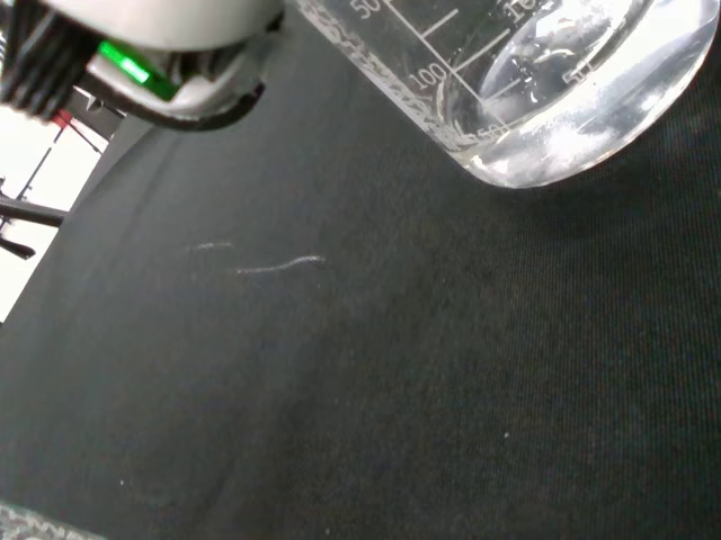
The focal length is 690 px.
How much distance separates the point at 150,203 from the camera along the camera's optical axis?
437 mm

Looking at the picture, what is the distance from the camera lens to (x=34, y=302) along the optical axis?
0.551 m

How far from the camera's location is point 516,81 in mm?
131

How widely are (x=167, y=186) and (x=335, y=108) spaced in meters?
0.186

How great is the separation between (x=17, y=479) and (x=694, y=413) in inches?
12.48

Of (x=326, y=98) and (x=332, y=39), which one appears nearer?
(x=332, y=39)

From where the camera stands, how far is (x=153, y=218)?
406 mm

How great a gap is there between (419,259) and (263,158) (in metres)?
0.161

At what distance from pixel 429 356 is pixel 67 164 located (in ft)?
18.529

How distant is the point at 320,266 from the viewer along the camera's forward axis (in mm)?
213

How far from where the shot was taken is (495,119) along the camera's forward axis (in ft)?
0.453

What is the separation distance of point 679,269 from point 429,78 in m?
0.058

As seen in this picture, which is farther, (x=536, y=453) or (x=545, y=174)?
(x=545, y=174)

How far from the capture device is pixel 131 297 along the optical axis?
35.0 cm

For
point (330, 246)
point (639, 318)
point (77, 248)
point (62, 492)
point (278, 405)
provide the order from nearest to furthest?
point (639, 318), point (278, 405), point (330, 246), point (62, 492), point (77, 248)

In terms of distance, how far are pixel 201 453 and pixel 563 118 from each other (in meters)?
0.139

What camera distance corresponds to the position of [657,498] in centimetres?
9.7

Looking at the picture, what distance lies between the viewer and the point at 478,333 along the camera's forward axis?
0.467 ft

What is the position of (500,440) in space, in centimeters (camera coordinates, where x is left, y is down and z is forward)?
(-2.4, 3.0, 12.3)

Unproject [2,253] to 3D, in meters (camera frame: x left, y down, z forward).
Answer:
(1.807, -0.088, 3.485)

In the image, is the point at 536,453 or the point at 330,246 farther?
the point at 330,246

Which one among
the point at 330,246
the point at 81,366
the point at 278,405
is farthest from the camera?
the point at 81,366

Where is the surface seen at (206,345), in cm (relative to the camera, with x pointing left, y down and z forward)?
(5.6, 2.7, 24.4)
